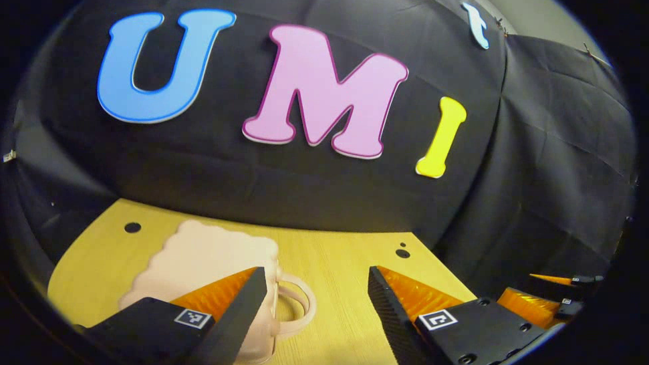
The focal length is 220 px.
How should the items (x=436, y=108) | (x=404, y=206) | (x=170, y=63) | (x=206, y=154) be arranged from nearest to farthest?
(x=170, y=63) < (x=206, y=154) < (x=436, y=108) < (x=404, y=206)

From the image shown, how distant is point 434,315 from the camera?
6.9 centimetres

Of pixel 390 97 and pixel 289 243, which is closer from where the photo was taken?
pixel 390 97

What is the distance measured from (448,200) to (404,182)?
28.3cm

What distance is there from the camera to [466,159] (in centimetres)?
62.2

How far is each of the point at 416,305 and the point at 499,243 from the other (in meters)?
0.830

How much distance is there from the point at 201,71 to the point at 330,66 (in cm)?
24.2

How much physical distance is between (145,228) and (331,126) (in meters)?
0.522

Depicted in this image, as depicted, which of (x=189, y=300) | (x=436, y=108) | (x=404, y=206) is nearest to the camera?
(x=189, y=300)

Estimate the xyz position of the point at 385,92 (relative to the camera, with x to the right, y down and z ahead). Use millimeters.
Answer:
(132, -219, 418)

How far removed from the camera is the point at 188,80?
29.1 cm

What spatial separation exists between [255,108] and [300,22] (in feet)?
0.687

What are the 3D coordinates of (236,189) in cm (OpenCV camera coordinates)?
(-19.8, 1.9, 46.4)

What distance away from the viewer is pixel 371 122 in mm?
449

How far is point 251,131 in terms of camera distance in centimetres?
39.2

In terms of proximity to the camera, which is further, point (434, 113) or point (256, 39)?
point (434, 113)

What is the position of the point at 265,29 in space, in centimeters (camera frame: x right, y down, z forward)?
(-10.7, -30.8, 28.1)

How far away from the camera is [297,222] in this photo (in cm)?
57.8

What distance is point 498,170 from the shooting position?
629 mm

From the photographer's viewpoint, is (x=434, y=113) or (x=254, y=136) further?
(x=434, y=113)

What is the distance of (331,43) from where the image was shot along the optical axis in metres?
0.329

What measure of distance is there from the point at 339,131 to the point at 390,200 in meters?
0.296

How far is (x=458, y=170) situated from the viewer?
0.639 meters
